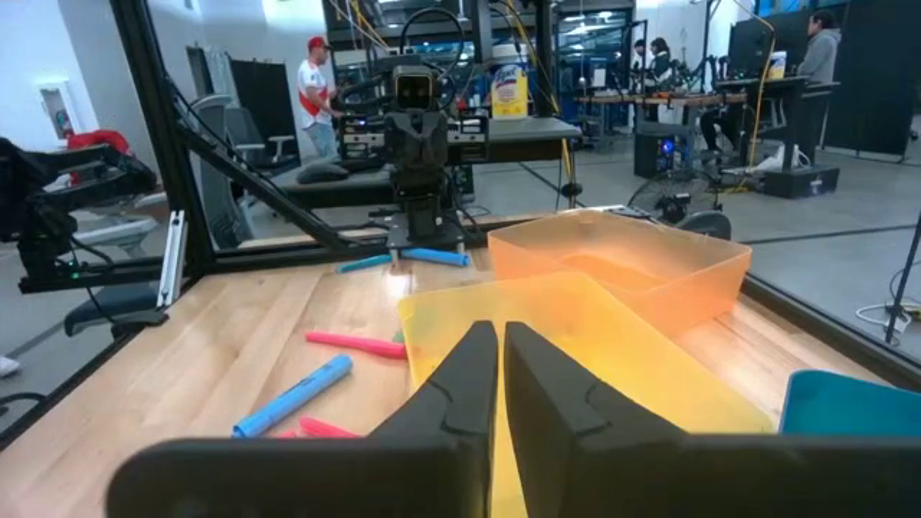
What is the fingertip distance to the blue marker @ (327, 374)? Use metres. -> 0.345 m.
